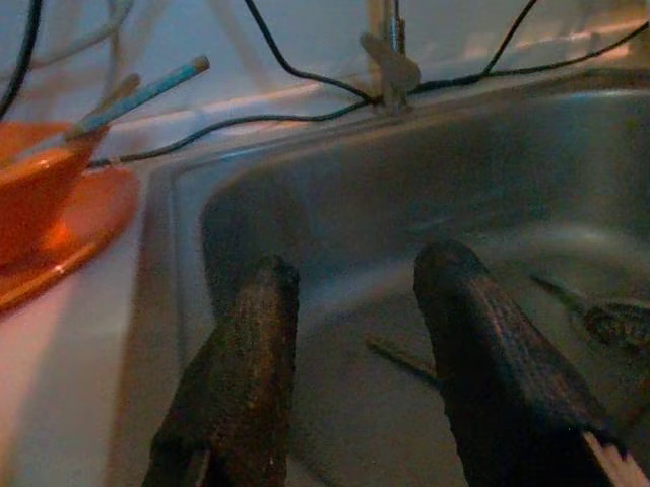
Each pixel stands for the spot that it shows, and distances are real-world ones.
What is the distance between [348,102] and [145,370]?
15.05 inches

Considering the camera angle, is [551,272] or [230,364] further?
[551,272]

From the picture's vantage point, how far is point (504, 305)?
0.072 metres

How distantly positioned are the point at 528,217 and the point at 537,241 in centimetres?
3.1

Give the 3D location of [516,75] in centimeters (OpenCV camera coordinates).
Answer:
(24.2, -22.3, 51.6)

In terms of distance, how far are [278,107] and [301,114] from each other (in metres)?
0.025

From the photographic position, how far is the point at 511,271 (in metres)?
0.473

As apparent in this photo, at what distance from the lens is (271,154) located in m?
0.378

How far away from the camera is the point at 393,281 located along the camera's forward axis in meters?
0.451

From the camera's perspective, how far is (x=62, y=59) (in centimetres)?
35.6

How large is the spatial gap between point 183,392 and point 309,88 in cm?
42.8

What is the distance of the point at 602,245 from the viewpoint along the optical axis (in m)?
0.463

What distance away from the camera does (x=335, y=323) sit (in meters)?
0.415

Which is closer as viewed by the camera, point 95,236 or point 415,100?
point 95,236

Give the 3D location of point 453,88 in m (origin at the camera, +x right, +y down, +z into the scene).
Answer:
(0.154, -0.197, 0.496)

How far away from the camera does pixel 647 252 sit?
0.433 m

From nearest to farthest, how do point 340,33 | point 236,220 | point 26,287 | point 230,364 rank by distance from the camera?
point 230,364 < point 26,287 < point 236,220 < point 340,33

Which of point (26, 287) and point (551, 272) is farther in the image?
point (551, 272)

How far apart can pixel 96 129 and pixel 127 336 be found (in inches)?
4.53

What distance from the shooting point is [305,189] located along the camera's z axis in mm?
389

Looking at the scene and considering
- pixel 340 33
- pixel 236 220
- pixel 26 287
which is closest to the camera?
pixel 26 287

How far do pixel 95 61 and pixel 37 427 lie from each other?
0.346 metres

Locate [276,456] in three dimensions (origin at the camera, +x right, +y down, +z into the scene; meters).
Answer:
(-0.008, 0.033, 0.064)
